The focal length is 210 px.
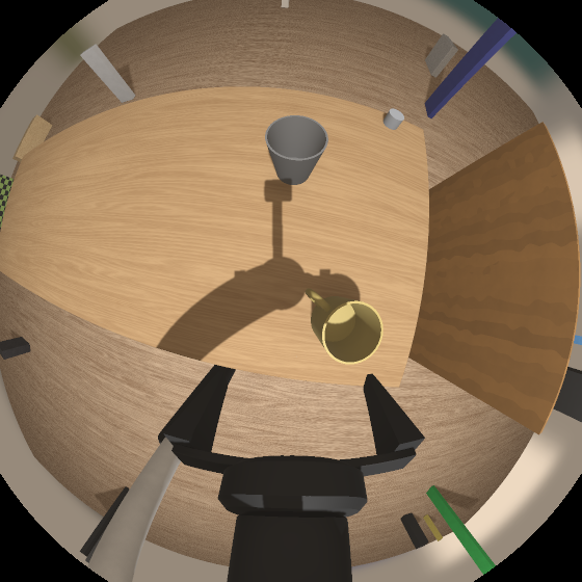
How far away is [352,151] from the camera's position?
0.357 meters

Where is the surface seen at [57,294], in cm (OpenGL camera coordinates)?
(-64.7, -1.0, -33.6)

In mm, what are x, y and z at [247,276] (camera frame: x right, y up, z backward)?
(-73, 24, -358)

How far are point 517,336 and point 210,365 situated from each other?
1162 mm

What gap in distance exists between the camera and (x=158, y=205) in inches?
13.58

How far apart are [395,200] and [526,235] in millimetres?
330

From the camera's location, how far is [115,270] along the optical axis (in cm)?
34.5

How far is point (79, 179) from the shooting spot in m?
0.326

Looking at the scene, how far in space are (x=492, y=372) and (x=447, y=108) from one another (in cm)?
205.3

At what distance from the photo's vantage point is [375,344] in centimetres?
26.6

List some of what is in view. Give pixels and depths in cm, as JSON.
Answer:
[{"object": "cup", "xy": [296, 144], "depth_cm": 31.3}, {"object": "mug", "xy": [345, 327], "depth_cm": 36.4}, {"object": "cylinder", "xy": [393, 118], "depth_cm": 32.3}]

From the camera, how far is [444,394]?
1.040 metres

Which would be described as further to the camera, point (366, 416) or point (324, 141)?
point (366, 416)

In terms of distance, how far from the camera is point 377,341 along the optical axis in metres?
0.264

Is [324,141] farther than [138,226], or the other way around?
[138,226]

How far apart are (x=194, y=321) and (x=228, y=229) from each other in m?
0.176

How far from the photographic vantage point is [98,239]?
1.114ft

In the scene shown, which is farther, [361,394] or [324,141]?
[361,394]
